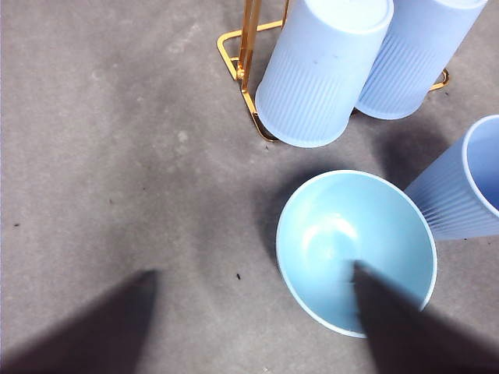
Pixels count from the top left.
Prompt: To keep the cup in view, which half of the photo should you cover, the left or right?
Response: left

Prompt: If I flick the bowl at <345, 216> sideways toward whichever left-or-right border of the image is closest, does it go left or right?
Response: right

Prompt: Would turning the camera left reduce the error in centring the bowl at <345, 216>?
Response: no

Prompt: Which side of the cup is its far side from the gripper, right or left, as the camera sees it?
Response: right

